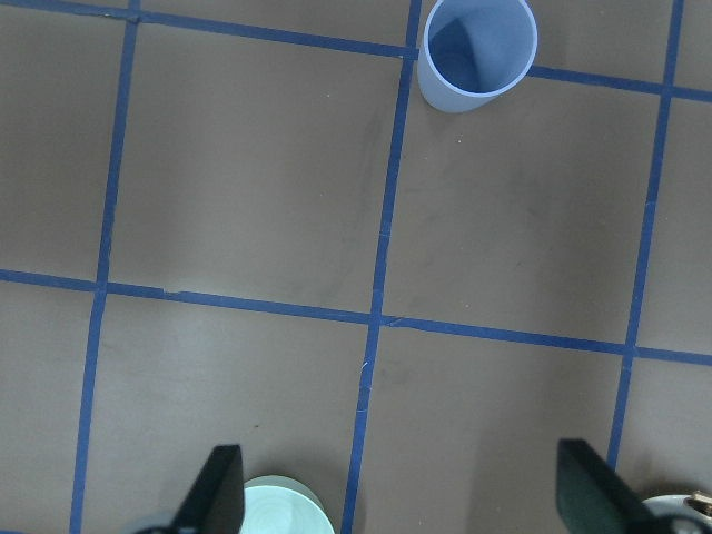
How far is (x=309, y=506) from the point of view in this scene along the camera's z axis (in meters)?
0.45

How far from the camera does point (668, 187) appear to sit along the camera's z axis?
18.45 inches

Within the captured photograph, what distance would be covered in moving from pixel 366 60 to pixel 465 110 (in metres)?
0.10

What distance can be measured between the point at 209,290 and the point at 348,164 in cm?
16.8

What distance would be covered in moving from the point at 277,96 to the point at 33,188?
228 mm

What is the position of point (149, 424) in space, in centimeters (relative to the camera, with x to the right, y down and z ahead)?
(-19.2, 14.5, 46.3)

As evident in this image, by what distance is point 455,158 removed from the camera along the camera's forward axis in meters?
0.46

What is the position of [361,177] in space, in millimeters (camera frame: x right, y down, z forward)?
(-2, -77, 459)

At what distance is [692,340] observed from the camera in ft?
1.56

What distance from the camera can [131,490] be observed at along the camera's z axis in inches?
18.34

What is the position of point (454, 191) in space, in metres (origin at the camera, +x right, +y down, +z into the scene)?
(0.082, -0.064, 0.463)

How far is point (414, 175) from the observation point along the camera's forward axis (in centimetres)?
46.1

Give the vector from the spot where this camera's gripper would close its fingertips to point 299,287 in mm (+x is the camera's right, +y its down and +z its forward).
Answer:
(-67, -38, 302)

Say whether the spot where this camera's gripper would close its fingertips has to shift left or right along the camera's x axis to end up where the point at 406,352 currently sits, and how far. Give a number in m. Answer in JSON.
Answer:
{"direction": "right", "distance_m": 0.029}

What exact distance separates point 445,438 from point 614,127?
1.059ft

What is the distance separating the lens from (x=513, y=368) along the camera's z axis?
0.47 m

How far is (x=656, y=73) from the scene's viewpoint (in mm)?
463

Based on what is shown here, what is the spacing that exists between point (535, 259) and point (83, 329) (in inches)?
16.15

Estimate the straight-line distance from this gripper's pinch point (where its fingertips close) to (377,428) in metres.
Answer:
0.33

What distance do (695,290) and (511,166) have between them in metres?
0.21

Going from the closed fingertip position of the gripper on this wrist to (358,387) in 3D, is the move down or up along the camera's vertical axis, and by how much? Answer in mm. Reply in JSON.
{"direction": "down", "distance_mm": 53}

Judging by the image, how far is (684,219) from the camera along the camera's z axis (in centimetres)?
47.1
